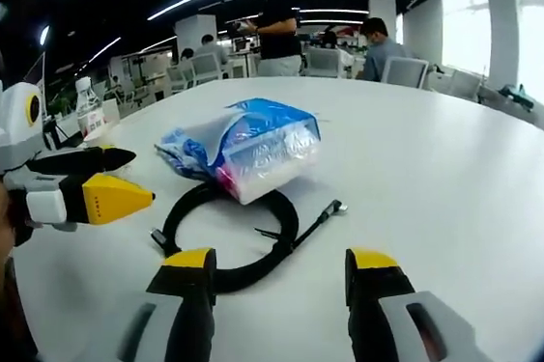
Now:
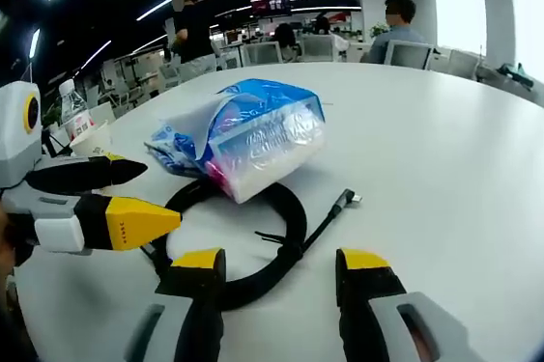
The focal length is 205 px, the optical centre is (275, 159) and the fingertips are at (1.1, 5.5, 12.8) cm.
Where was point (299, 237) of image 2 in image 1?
[291, 235]
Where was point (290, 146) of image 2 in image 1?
[289, 159]
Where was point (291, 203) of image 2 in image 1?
[286, 207]
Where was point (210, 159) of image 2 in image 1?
[220, 166]
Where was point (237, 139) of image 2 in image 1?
[245, 151]
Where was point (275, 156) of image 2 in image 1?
[276, 167]
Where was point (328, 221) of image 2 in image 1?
[316, 225]
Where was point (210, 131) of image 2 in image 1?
[222, 142]
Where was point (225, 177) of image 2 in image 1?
[233, 182]
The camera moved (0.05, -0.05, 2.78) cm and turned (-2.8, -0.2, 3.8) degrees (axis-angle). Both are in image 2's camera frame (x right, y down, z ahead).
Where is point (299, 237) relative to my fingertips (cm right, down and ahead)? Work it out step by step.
Same point in image 1: (291, 235)
Lens distortion: small
With the camera's turn undone = (291, 235) rotated by (2.8, 0.2, -3.8) degrees = (296, 223)
Disparity in y = 223 - 237 = -14 px
Pixels from centre = 223 - 159 = 64 px
Depth = (focal length * move down - pixels from centre * move ahead) / disparity = (205 * (-0.05) - 64 * 2.78) / (-14) = (-10.25 - 177.92) / (-14) = -188.17 / (-14) = 13.4 cm
Right of the camera ~ 1.6 cm
Down from the camera ~ 5.4 cm
Offset = (right, down, depth) - fingertips = (1.6, 5.4, 13.4) - (1.1, 5.5, 12.8) = (0.5, -0.1, 0.6) cm
Would closing now pinch that exact spot? maybe
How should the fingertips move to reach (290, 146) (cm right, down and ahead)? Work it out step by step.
Same point in image 1: (289, 159)
Lens distortion: small
With the camera's turn undone = (289, 159) rotated by (2.8, 0.2, -3.8) degrees = (289, 148)
Disparity in y = 148 - 146 = 2 px, too small to triangulate
Depth ~ 16.2 cm
Right of the camera = (x - centre x) * depth / focal length = (290 - 275) * 16.2 / 205 = 1.2 cm
Down from the camera = (y - centre y) * depth / focal length = (146 - 159) * 16.2 / 205 = -1.0 cm
Offset = (right, down, depth) - fingertips = (1.2, -1.0, 16.2) - (1.1, 5.5, 12.8) = (0.1, -6.5, 3.4) cm
Would closing now pinch that exact spot? no
